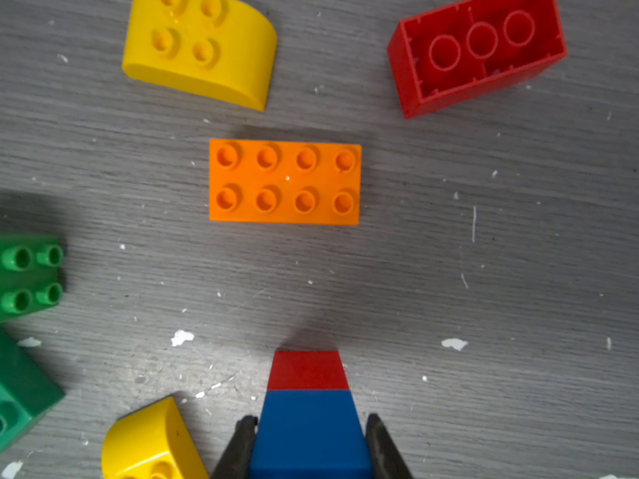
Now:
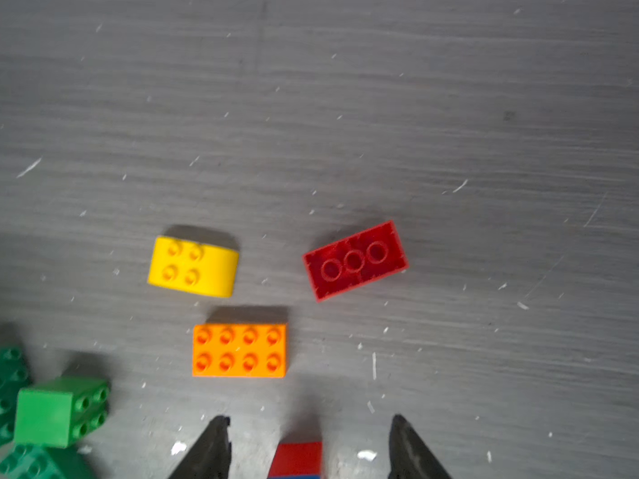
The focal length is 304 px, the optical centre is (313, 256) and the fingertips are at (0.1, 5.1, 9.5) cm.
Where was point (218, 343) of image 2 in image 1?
[254, 169]
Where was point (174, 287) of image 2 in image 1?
[171, 74]
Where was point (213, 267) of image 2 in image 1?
[242, 41]
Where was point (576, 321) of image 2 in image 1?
out of view
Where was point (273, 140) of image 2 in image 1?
out of view
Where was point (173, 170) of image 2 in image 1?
out of view
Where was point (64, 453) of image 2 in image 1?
out of view
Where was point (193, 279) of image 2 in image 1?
[209, 57]
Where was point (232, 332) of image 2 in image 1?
[277, 152]
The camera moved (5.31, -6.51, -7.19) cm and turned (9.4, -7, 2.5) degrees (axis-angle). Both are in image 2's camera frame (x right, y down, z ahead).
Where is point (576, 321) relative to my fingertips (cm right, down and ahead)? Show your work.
Same point in image 1: out of view, so can't triangulate
Depth: about 19.9 cm
Right of the camera: about 17.3 cm
Down from the camera: about 3.9 cm
From the fingertips = (right, down, depth) - fingertips = (17.3, 3.9, 19.9) - (0.1, 5.1, 9.5) = (17.2, -1.2, 10.4) cm
Between the fingers? no
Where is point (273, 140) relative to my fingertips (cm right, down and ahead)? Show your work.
Same point in image 1: out of view, so can't triangulate
Depth: about 23.1 cm
Right of the camera: about -3.1 cm
Down from the camera: about -8.3 cm
From the fingertips = (right, down, depth) - fingertips = (-3.1, -8.3, 23.1) - (0.1, 5.1, 9.5) = (-3.2, -13.4, 13.6) cm
Between the fingers? no
